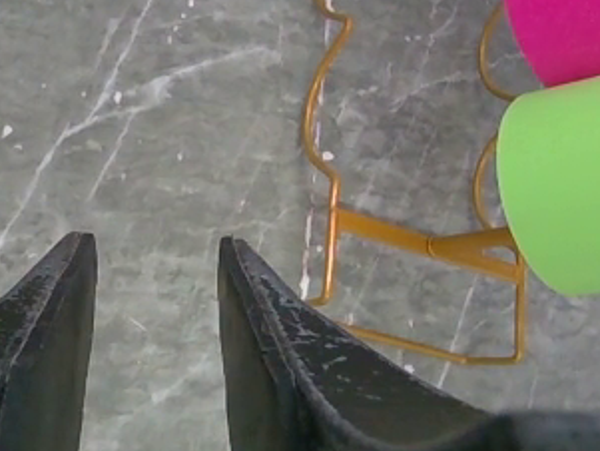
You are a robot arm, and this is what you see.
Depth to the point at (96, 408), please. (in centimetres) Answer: about 38.8 centimetres
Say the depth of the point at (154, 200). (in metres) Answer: about 0.425 metres
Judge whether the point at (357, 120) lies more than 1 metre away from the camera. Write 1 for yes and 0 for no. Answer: 0
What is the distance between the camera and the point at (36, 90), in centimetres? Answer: about 39.3 centimetres
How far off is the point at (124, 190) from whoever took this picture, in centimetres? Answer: about 41.5 centimetres
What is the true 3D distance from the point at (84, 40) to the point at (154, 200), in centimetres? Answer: about 9.7 centimetres
